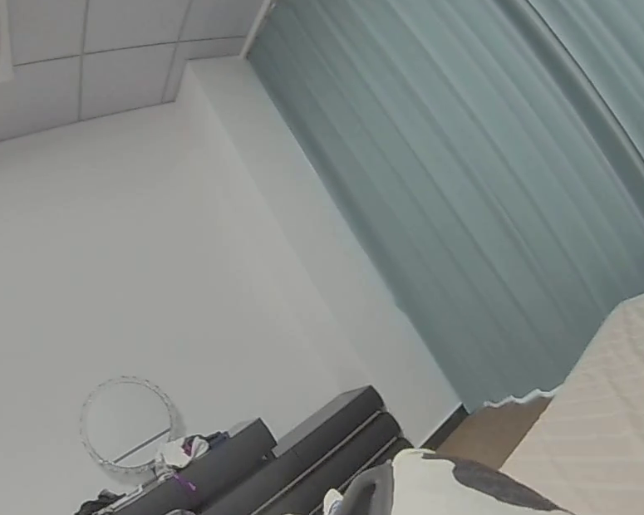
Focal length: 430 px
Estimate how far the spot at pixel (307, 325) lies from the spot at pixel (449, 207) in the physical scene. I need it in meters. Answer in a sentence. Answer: That's roughly 1.13 m.
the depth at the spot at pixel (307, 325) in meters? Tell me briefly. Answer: Around 2.64 m.
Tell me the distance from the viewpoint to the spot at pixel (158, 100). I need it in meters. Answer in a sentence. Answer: It's about 2.96 m away.
